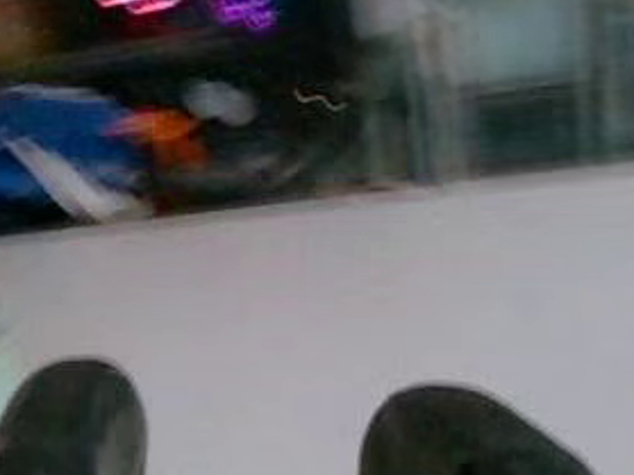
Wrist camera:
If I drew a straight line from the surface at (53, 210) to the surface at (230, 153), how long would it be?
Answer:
Best guess: 7.9 in.
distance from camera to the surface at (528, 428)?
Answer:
Somewhere near 3.3 in.
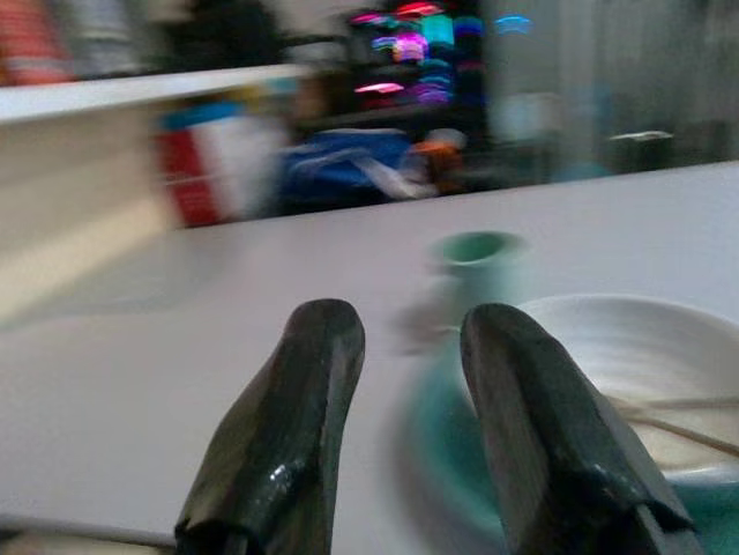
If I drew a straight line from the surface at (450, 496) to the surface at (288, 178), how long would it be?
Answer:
Best guess: 32.0 in.
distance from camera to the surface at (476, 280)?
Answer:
Somewhere near 16.1 in.
